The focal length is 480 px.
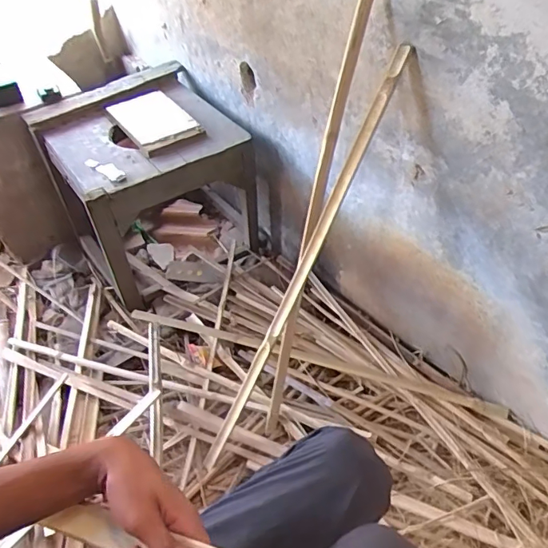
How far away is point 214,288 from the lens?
4.180 ft

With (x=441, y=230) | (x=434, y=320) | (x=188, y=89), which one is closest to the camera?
(x=441, y=230)

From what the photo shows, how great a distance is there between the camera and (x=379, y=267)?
1090 mm

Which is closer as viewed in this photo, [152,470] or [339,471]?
[152,470]

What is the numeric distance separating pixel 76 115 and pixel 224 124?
0.35 metres

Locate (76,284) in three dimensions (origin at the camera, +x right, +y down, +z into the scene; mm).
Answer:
(-536, 29, 1311)

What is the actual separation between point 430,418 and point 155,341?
1.997 ft

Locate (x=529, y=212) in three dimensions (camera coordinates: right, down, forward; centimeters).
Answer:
(38.1, -9.1, 72.2)

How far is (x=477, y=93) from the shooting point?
693mm

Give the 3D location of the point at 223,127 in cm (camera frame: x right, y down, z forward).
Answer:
(-12.6, -36.4, 120.2)

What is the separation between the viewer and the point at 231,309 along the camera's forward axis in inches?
49.55

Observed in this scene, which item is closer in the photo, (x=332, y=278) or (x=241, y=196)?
(x=332, y=278)

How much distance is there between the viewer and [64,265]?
4.524ft

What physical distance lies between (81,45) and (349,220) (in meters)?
0.95

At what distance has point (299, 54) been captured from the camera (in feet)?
3.13

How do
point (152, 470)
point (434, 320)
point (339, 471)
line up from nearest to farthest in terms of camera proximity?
point (152, 470), point (339, 471), point (434, 320)

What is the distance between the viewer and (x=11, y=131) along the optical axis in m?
1.13

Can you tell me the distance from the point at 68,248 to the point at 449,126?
1.08 meters

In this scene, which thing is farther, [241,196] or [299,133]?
[241,196]

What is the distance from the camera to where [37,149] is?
1.17 metres

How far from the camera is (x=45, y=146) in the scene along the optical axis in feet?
3.75

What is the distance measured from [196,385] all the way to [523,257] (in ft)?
2.34

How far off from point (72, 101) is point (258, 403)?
0.83 m
